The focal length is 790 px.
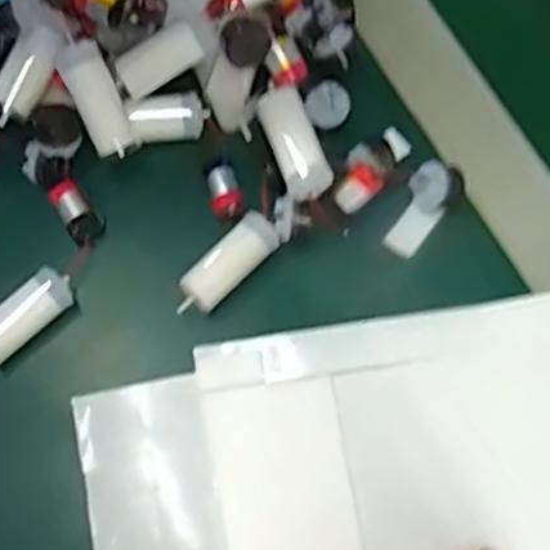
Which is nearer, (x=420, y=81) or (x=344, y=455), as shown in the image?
(x=344, y=455)

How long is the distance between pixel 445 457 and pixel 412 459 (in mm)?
15

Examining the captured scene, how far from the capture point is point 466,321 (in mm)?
370

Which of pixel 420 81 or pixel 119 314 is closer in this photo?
pixel 119 314

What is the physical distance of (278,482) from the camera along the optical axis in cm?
34.6

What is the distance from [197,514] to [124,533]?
0.110ft

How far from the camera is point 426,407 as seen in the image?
1.185 ft

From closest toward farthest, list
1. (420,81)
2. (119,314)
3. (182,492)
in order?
(182,492) < (119,314) < (420,81)

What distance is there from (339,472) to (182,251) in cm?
13.0

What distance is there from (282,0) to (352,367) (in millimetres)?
173

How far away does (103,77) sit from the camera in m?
0.368

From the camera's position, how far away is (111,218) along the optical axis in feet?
1.282

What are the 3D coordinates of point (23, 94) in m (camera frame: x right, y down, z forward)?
(-0.116, -0.083, 0.369)

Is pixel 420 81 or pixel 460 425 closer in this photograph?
pixel 460 425

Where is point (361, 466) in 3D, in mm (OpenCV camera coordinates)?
(39, 87, 351)

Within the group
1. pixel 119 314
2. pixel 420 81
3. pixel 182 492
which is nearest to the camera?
pixel 182 492

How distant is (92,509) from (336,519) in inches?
4.28

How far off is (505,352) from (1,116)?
0.258m

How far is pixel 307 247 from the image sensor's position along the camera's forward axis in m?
0.390

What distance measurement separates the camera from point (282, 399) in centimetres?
35.8

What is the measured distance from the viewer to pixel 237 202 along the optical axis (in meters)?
0.379

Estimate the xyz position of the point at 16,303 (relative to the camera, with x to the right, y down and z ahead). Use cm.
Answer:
(-11.8, 1.3, 35.2)

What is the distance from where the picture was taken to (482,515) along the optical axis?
346mm
